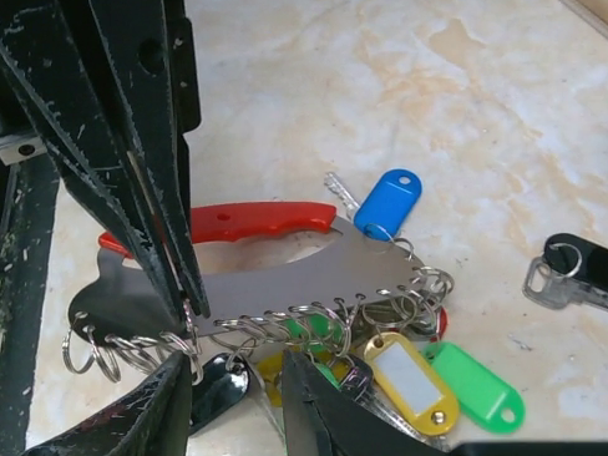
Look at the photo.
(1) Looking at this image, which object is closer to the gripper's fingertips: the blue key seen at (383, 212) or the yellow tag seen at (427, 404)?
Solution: the yellow tag
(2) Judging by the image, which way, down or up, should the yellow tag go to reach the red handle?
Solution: up
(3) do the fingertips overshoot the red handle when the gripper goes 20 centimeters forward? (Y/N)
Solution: Y
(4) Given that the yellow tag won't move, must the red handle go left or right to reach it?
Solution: right
